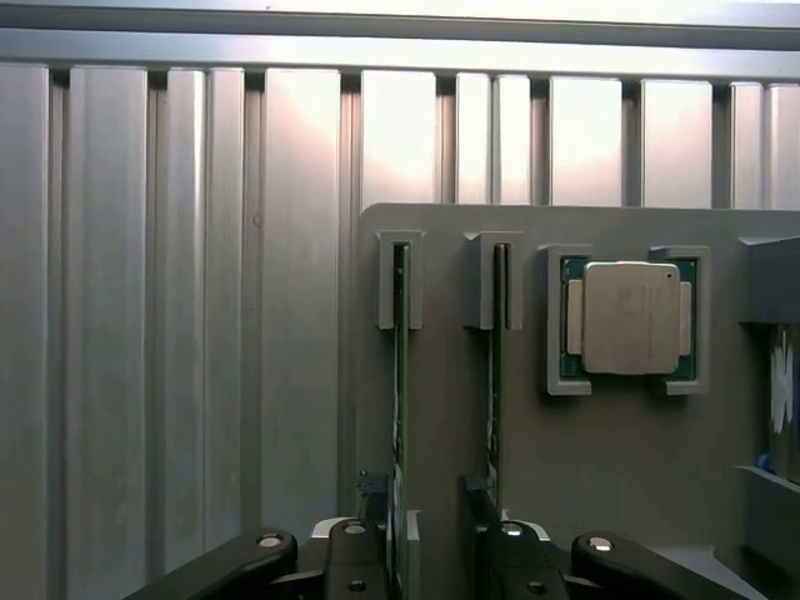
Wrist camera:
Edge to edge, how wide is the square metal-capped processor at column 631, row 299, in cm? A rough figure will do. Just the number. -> 4
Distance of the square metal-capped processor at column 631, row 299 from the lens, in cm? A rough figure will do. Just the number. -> 19
